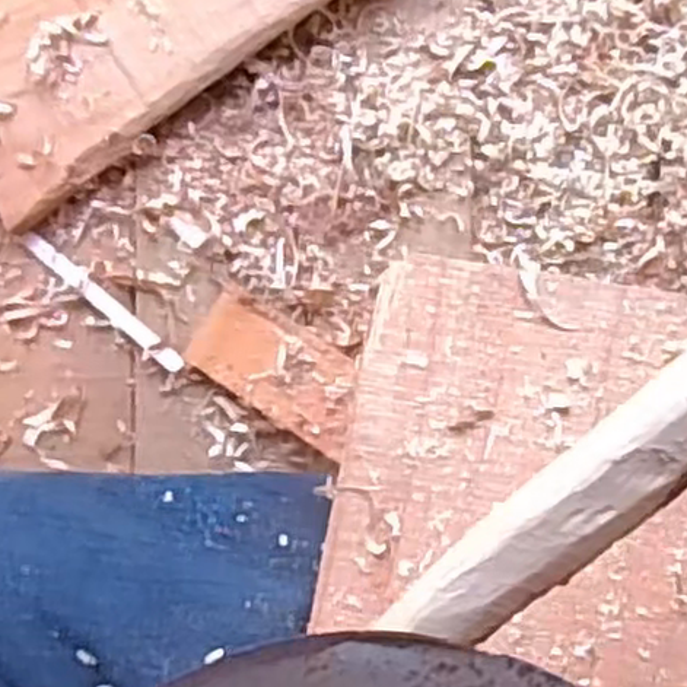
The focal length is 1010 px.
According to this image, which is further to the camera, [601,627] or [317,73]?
[317,73]

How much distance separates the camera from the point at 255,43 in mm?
516

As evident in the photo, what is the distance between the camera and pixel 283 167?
533 mm

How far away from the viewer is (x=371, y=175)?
52.0 cm

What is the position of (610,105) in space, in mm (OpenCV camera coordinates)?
(136, -121, 504)

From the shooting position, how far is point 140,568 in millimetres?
337

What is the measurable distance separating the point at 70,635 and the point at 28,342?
27.1 cm

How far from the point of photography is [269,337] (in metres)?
0.517

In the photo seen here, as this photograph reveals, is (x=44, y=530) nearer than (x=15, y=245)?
Yes

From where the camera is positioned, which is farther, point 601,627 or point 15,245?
point 15,245

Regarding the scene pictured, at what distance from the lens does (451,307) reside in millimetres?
343

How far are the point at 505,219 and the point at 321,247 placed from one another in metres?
0.096

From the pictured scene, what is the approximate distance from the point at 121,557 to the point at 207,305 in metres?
0.218

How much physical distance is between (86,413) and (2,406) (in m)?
0.044

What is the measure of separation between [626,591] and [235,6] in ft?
1.131

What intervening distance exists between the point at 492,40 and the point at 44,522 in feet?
1.069

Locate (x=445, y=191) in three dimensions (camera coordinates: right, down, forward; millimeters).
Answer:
(53, -77, 515)

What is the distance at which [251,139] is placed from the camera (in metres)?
0.536

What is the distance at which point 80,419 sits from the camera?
55.0cm

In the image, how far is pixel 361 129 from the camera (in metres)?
0.512

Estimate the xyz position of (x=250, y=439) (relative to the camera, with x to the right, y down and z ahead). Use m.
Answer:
(-0.047, 0.050, 0.532)
